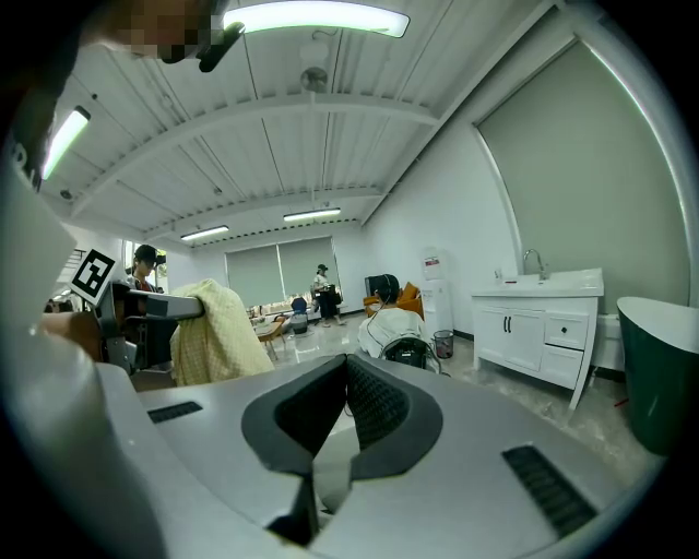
**Question:** What's the distance to pixel (x=333, y=183) from the camera position?
**Answer:** 2.83 m

**Question:** Which is the closer of the two, the garment at (x=217, y=334) or pixel (x=341, y=179)?
**Answer:** the garment at (x=217, y=334)

**Question:** So which is further, pixel (x=483, y=292) or pixel (x=264, y=273)?
**Answer:** pixel (x=264, y=273)

**Question:** pixel (x=358, y=290) or pixel (x=228, y=217) nearer to camera
**Answer:** pixel (x=228, y=217)

**Question:** I'm wondering how far pixel (x=264, y=273) is from the garment at (x=217, y=334).
**Answer:** 4.26 m

**Question:** Depth reading at pixel (x=355, y=266)?
**Answer:** 4.40 m

**Question:** Checking: how far is pixel (x=358, y=290) from pixel (x=355, y=266)?
**Answer:** 0.65 m

